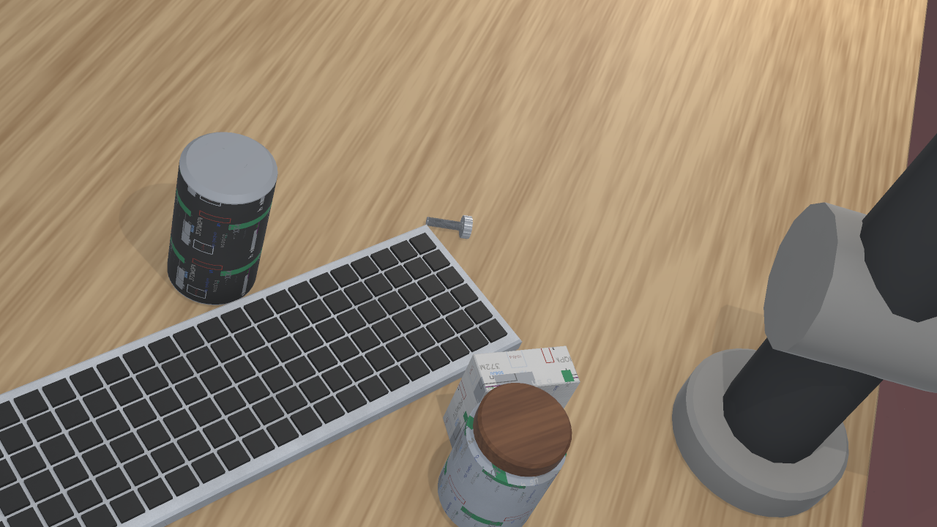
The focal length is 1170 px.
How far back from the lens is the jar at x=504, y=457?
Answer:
72.8 cm.
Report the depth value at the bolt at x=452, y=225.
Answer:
96.2 cm.
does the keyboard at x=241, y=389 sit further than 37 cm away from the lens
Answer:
Yes.
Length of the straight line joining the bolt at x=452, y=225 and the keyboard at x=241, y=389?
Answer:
24.4 cm.
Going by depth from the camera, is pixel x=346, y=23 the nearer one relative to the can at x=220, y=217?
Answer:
No.
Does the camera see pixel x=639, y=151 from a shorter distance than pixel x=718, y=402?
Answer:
No.
